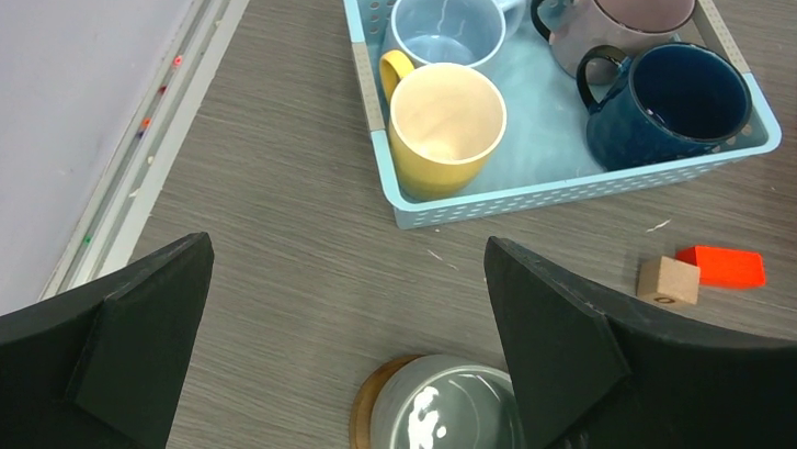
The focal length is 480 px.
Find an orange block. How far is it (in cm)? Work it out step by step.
Pixel: (731, 267)
Endpoints: (691, 264), (764, 272)
Apparent size = sqrt((764 - 691)**2 + (272 - 264)**2) = 73 px
Actual size ~ 5.5 cm
Depth = focal length * actual size / apparent size = 480 * 5.5 / 73 = 36.2 cm
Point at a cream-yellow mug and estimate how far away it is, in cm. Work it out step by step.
Pixel: (446, 125)
Endpoints: (388, 128), (505, 112)
Apparent size = sqrt((505 - 388)**2 + (128 - 112)**2) = 118 px
Actual size ~ 8.3 cm
Depth = focal length * actual size / apparent size = 480 * 8.3 / 118 = 33.8 cm
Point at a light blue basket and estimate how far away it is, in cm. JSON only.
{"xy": [544, 149], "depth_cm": 42.6}
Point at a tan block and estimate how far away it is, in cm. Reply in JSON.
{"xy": [670, 278], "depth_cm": 35.9}
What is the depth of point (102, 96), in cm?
44.6
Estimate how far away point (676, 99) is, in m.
0.395
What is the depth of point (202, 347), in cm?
37.3
